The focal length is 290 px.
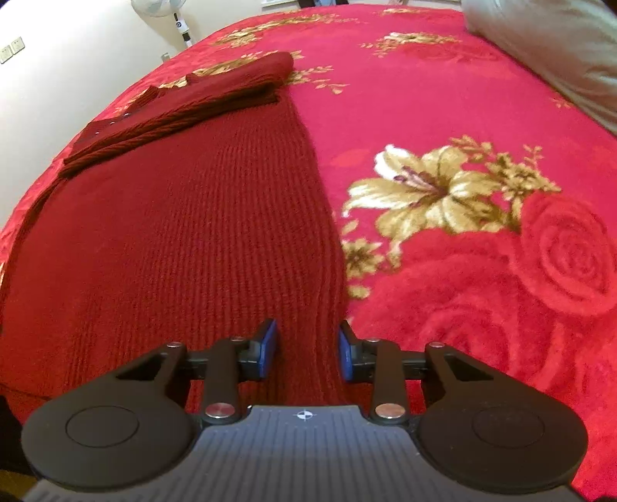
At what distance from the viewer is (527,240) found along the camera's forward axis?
6.88 inches

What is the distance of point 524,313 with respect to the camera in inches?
5.81

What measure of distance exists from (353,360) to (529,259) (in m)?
0.170

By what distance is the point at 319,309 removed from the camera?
0.152m

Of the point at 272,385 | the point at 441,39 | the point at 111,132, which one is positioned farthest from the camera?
the point at 441,39

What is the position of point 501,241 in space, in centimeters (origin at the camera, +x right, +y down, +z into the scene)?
(14.5, -1.3, 17.8)

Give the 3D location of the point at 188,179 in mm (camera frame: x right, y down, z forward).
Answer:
(-117, -79, 265)

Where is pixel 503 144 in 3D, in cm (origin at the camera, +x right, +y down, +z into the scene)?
(21.6, -12.5, 24.2)

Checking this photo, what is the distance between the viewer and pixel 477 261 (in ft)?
0.570

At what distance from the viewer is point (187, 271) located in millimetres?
201

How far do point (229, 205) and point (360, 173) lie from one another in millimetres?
114

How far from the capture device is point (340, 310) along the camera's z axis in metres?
0.155

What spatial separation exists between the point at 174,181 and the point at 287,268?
17.1 cm

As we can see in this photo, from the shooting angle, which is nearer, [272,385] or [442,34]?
[272,385]

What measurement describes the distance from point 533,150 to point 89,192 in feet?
1.838

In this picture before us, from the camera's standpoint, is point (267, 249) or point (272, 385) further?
point (267, 249)

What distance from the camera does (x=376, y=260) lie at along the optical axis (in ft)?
0.615

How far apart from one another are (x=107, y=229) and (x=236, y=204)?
15.5cm

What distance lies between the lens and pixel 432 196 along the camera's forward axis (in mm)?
211

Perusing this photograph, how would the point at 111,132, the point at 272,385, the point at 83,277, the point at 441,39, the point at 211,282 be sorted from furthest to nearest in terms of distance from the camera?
1. the point at 441,39
2. the point at 111,132
3. the point at 83,277
4. the point at 211,282
5. the point at 272,385

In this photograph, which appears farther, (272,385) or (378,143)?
(378,143)

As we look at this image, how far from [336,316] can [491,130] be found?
290mm

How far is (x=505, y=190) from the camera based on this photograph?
0.671 ft
